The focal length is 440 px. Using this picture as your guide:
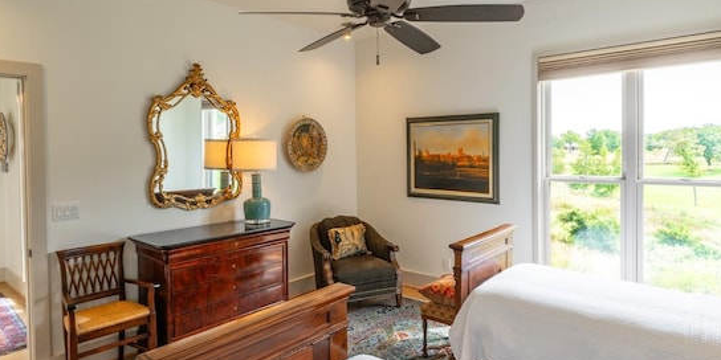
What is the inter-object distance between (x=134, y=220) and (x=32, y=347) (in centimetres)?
105

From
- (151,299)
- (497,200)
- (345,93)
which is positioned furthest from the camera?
(345,93)

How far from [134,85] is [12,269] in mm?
3310

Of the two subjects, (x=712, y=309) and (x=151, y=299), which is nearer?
(x=712, y=309)

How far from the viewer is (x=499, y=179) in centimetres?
431

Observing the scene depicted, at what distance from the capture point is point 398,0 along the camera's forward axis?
2355 mm

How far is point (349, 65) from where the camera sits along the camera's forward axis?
5.32m

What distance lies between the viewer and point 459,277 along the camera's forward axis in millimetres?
2794

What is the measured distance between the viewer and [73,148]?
3109 millimetres

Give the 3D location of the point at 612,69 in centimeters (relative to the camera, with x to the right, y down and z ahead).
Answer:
(206, -90, 365)

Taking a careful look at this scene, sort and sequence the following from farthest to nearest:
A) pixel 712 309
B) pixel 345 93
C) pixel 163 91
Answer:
pixel 345 93
pixel 163 91
pixel 712 309

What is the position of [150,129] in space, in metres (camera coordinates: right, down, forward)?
(-1.67, -0.40, 3.50)

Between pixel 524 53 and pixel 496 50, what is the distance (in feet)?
0.90

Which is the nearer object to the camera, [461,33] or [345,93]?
[461,33]

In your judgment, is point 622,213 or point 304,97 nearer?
point 622,213

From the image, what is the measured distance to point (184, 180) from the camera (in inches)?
148

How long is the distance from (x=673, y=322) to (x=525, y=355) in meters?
0.72

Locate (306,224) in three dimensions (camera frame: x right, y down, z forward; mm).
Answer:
(-598, 493, 4892)

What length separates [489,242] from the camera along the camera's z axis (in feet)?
10.6

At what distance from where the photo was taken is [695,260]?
348cm

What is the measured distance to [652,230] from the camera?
11.9 feet

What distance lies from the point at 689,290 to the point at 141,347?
13.8ft

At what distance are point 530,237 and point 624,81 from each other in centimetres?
155
